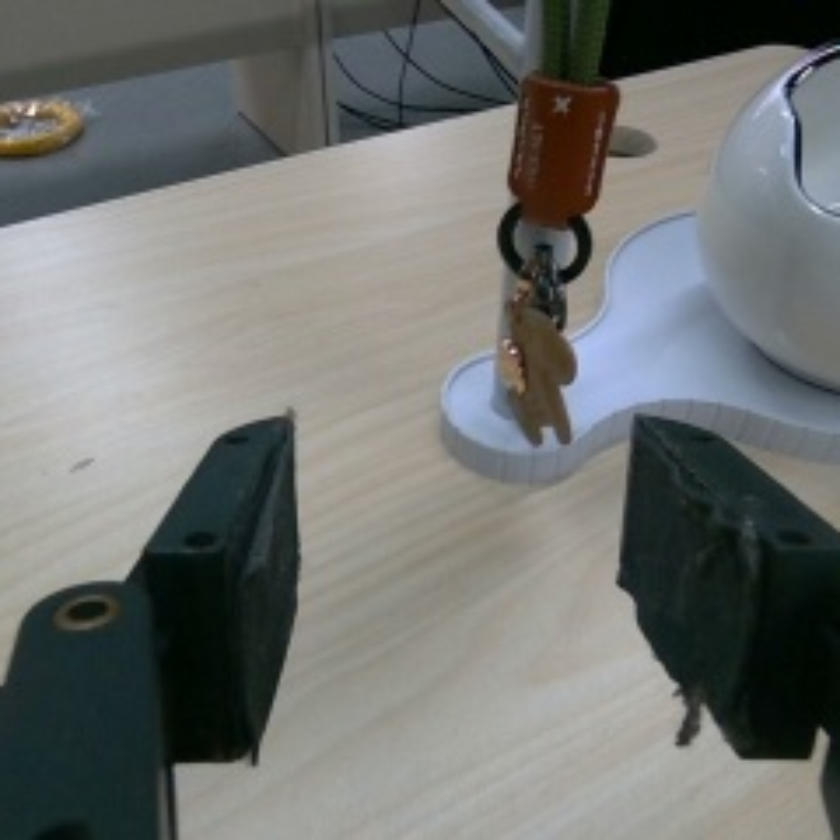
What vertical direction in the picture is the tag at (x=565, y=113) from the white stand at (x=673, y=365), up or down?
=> Up
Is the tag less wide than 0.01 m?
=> No
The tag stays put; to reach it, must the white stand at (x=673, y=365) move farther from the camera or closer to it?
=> Closer
